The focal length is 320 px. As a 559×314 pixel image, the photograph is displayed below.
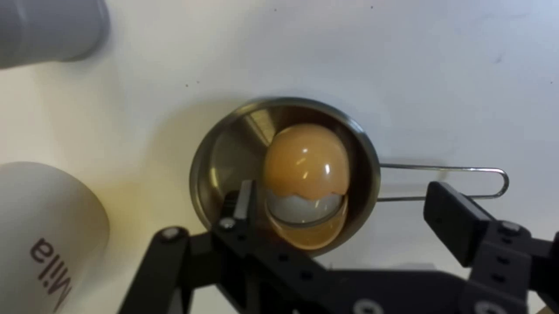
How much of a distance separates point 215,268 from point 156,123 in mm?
95

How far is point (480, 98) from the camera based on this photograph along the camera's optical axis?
170 mm

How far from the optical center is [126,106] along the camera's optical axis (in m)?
0.171

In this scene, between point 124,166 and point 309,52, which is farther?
point 124,166

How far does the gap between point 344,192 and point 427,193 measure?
41 millimetres

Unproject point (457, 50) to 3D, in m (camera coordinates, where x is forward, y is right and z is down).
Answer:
(0.159, 0.088, -0.053)

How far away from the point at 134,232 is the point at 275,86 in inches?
5.10

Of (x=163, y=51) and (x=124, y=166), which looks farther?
(x=124, y=166)

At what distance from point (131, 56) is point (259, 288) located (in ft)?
0.425

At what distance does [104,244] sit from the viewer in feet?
0.662

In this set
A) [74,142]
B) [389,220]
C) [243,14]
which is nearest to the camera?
[243,14]

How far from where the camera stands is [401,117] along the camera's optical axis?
174mm

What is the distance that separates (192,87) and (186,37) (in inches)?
0.96

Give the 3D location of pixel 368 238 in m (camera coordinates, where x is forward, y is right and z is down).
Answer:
(0.208, 0.057, 0.052)

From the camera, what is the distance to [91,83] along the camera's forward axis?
165 mm

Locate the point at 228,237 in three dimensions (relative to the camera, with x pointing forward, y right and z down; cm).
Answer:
(10.9, -1.8, 2.7)

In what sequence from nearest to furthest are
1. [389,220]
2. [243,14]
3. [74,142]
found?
1. [243,14]
2. [74,142]
3. [389,220]

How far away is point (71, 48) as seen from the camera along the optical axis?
139 mm

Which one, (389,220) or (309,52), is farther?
(389,220)

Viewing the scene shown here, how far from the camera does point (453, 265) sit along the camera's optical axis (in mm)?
217

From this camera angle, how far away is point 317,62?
0.530ft

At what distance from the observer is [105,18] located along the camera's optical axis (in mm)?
152

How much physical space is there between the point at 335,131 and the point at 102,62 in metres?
0.123
